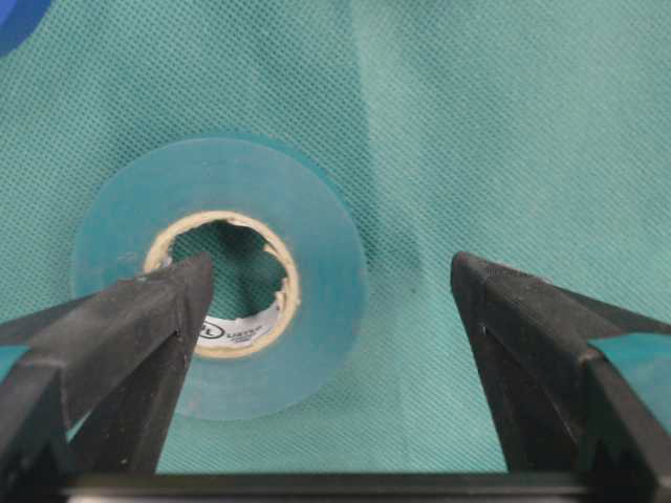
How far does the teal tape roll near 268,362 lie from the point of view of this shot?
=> 16 cm.
